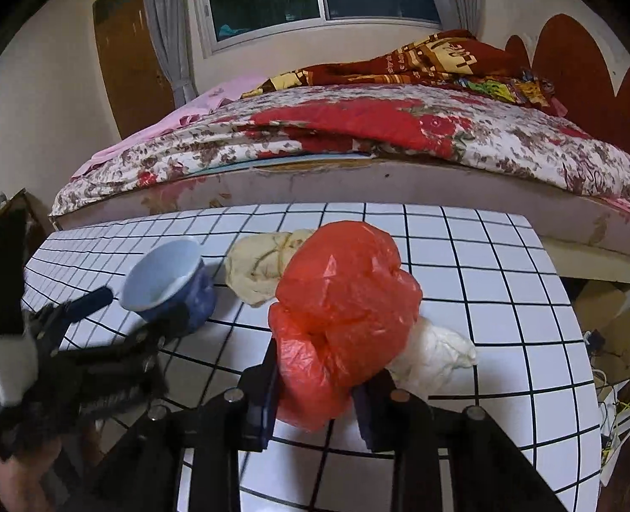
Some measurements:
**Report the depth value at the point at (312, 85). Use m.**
Approximately 0.913m

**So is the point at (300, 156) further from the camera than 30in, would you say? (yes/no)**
No

